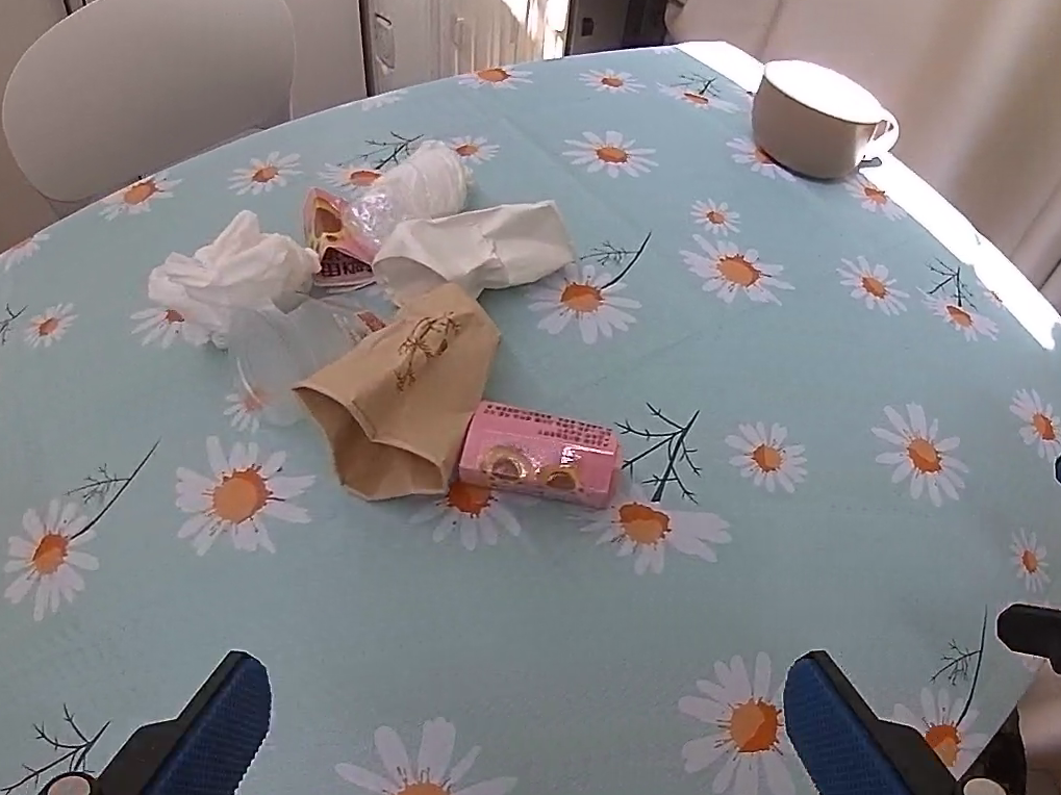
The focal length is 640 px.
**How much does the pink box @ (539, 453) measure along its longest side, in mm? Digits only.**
63

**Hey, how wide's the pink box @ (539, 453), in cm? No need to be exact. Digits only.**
3

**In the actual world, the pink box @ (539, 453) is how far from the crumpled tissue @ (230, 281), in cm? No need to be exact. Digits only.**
16

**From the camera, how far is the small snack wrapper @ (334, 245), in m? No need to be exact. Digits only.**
0.30

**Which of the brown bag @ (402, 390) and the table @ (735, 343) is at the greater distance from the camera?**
table

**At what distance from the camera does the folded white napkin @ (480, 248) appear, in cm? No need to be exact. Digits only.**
30

